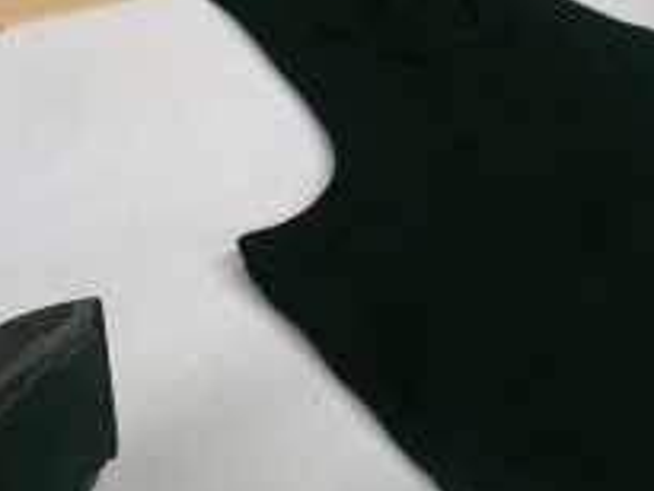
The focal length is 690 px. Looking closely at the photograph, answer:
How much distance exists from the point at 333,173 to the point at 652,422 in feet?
0.53

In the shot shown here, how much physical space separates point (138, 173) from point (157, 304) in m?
0.07

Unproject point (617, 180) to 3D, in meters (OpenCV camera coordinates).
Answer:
(0.136, -0.031, 0.315)

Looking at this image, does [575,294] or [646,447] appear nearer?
[646,447]

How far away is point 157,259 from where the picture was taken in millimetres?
263

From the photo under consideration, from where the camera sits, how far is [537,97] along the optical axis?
0.35 meters

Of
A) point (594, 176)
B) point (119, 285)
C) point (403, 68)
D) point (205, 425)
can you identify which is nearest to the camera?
point (205, 425)

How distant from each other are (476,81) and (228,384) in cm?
21.6

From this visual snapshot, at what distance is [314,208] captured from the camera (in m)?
0.28

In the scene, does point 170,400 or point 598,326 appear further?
point 598,326

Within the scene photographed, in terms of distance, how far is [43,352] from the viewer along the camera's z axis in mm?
77

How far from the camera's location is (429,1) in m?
0.41

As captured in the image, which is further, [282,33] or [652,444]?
[282,33]

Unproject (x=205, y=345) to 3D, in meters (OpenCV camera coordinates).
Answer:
(-0.041, 0.034, 0.239)

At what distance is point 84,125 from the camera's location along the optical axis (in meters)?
0.31

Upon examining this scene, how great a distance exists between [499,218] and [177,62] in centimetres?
17.5

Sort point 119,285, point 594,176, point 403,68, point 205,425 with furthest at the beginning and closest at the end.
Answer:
point 403,68 > point 594,176 > point 119,285 > point 205,425

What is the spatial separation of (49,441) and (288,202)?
21.8 cm

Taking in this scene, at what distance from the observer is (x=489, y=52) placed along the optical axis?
1.250 feet

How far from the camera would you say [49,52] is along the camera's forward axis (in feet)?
1.13

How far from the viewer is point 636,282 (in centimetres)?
27.2

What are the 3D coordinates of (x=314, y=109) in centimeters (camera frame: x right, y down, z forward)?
(-0.5, -6.3, 33.0)

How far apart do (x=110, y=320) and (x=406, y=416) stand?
10.6 cm
